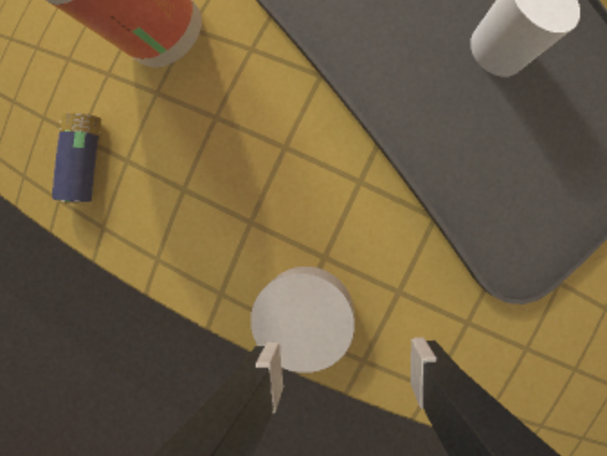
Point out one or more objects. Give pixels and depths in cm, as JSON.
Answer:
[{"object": "tray", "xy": [424, 87], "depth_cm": 18.3}, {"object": "cylinder", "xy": [305, 318], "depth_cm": 17.7}, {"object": "battery", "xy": [76, 157], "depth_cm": 18.9}]

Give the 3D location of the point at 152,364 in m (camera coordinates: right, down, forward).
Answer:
(-0.273, 0.238, 0.609)

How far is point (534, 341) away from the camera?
0.184 metres

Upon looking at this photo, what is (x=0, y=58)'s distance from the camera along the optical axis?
222mm

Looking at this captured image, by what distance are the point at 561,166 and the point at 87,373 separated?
24.89 inches

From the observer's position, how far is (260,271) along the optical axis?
20.1 cm

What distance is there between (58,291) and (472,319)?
76.9 cm

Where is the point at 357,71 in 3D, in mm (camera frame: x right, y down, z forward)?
(27, -83, 187)

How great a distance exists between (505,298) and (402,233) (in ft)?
0.214

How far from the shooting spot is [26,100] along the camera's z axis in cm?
21.8

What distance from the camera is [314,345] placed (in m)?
0.177

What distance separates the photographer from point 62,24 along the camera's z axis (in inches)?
8.36

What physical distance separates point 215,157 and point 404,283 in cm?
12.2

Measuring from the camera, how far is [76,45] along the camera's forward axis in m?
0.211

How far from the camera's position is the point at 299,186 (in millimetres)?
196
